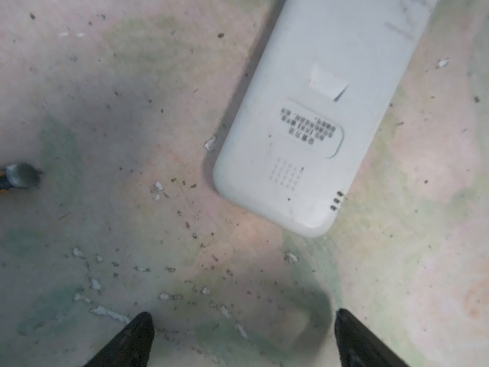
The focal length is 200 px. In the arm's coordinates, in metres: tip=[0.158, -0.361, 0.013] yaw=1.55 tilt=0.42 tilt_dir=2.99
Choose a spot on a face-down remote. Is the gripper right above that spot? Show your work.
Face-down remote: at (305, 127)
Going straight down, the gripper lands at: (239, 312)
Gap right in the picture ≈ 0.025 m
Gap up in the picture ≈ 0.079 m
Picture right, in the arm's axes = (cos(yaw), sin(yaw)) = (cos(1.55), sin(1.55)) = (0.021, 1.000)
Picture up, in the arm's axes = (-sin(yaw), cos(yaw)) = (-1.000, 0.021)
Move = gap right × picture right + gap up × picture up = 0.025 × (0.021, 1.000) + 0.079 × (-1.000, 0.021) = (-0.078, 0.027) m
Target = tip + move = (0.158, -0.361) + (-0.078, 0.027) = (0.080, -0.334) m
Length of the move = √((-0.078)² + 0.027²) = 0.083 m
Lined up (within 0.02 m)? 0.083 ≥ 0.02, so no
